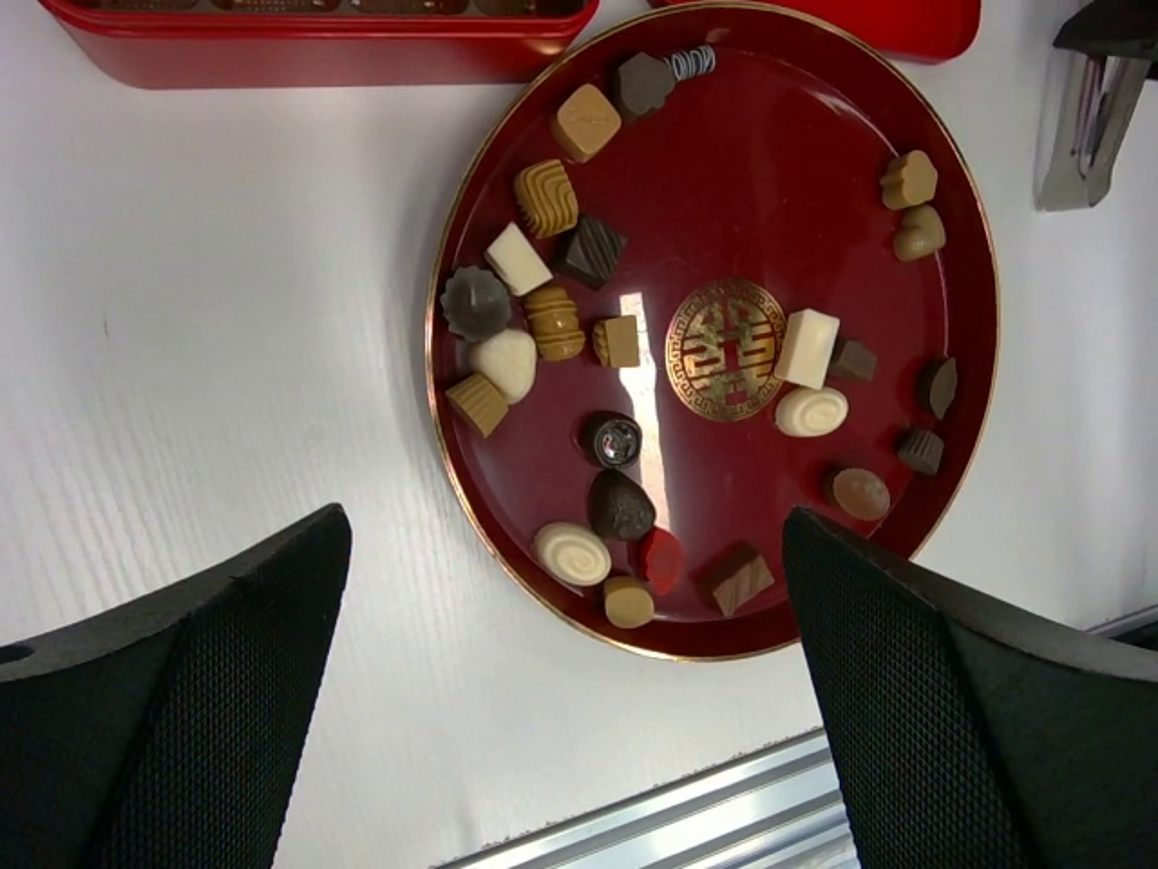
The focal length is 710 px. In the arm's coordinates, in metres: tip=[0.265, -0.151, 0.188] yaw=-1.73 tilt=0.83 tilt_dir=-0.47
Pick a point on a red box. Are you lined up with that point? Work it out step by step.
Red box: at (151, 49)
Spot straight below the gripper: (451, 447)
Offset right in the image ≈ -0.099 m
Offset up in the image ≈ 0.134 m
Image right, in the arm's axes = (cos(yaw), sin(yaw)) = (cos(-1.73), sin(-1.73)) = (-0.159, -0.987)
Image up, in the arm's axes = (-sin(yaw), cos(yaw)) = (0.987, -0.159)
Move = offset right × image right + offset up × image up = -0.099 × (-0.159, -0.987) + 0.134 × (0.987, -0.159) = (0.148, 0.076) m
Target = tip + move = (0.265, -0.151) + (0.148, 0.076) = (0.413, -0.075) m
Distance to move = √(0.148² + 0.076²) = 0.166 m
Lined up (within 0.02 m)? 0.166 ≥ 0.02, so no
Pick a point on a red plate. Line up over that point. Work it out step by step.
Red plate: at (746, 185)
Spot straight below the gripper: (451, 447)
Offset right in the image ≈ 0.146 m
Offset up in the image ≈ 0.121 m
Image right, in the arm's axes = (cos(yaw), sin(yaw)) = (cos(-1.73), sin(-1.73)) = (-0.159, -0.987)
Image up, in the arm's axes = (-sin(yaw), cos(yaw)) = (0.987, -0.159)
Move = offset right × image right + offset up × image up = 0.146 × (-0.159, -0.987) + 0.121 × (0.987, -0.159) = (0.096, -0.163) m
Target = tip + move = (0.265, -0.151) + (0.096, -0.163) = (0.361, -0.314) m
Distance to move = √(0.096² + (-0.163)²) = 0.189 m
Already lined up (within 0.02 m)? 0.189 ≥ 0.02, so no
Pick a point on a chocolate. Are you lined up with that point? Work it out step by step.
Chocolate: at (592, 248)
Spot straight below the gripper: (451, 447)
Offset right in the image ≈ 0.062 m
Offset up in the image ≈ 0.084 m
Image right, in the arm's axes = (cos(yaw), sin(yaw)) = (cos(-1.73), sin(-1.73)) = (-0.159, -0.987)
Image up, in the arm's axes = (-sin(yaw), cos(yaw)) = (0.987, -0.159)
Move = offset right × image right + offset up × image up = 0.062 × (-0.159, -0.987) + 0.084 × (0.987, -0.159) = (0.073, -0.075) m
Target = tip + move = (0.265, -0.151) + (0.073, -0.075) = (0.338, -0.226) m
Distance to move = √(0.073² + (-0.075)²) = 0.105 m
Lined up (within 0.02 m)? 0.105 ≥ 0.02, so no
